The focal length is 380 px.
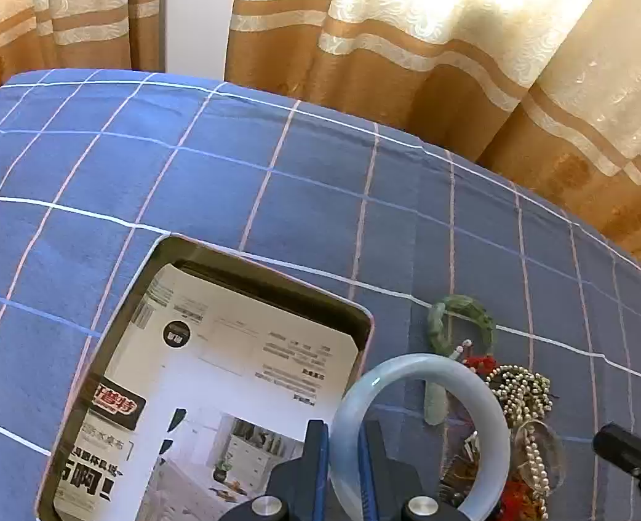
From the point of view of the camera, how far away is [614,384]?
12.14 inches

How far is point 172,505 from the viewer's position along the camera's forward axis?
0.184 meters

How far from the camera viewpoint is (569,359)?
1.010ft

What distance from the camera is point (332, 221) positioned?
1.060ft

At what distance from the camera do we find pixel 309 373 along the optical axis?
0.815 ft

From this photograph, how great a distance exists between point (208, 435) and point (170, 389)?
40 millimetres

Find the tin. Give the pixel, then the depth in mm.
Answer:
(360, 334), 247 mm

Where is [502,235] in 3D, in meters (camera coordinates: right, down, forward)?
(0.190, -0.032, 0.368)

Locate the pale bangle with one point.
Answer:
(490, 421)

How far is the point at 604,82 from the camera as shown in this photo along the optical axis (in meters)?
0.514

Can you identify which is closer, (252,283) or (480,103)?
(252,283)

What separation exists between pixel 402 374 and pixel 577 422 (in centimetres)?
27.7

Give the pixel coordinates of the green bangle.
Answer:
[459,310]

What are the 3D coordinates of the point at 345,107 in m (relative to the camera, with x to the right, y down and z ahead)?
(0.047, -0.314, 0.728)

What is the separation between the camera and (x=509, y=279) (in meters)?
0.340

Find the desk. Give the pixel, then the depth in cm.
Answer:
(89, 187), 28.9 cm

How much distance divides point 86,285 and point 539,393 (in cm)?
37.9

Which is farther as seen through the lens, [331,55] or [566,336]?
[331,55]

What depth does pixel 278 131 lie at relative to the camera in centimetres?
36.2

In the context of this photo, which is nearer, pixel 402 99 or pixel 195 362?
pixel 195 362

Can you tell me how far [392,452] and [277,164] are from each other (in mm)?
262
